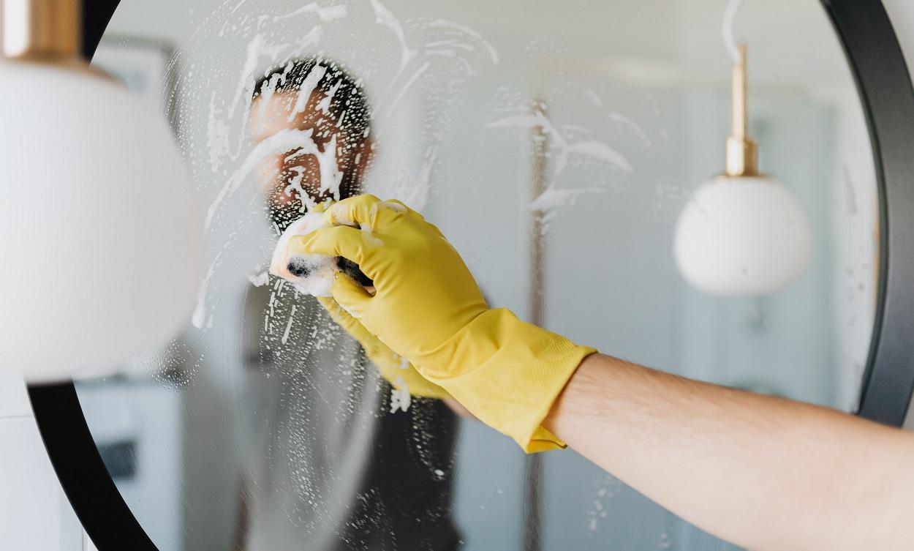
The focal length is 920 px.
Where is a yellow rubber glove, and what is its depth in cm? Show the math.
Pixel: (445, 318)
Endpoints: (327, 211), (563, 442)
Size in pixels = √((563 − 327)² + (442 − 211)²) = 330 px
True size ≈ 26.2 cm
Depth = focal length × true size ÷ size in pixels = 920 × 26.2 ÷ 330 = 73.0 cm
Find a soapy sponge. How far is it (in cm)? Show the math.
Pixel: (311, 265)
Endpoints: (278, 239), (368, 285)
Size in pixels = √((368 − 278)² + (285 − 239)²) = 101 px
True size ≈ 8.1 cm
Depth = focal length × true size ÷ size in pixels = 920 × 8.1 ÷ 101 = 73.8 cm
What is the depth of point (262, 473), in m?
0.786
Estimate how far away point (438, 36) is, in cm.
77.0
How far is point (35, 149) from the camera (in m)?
0.414
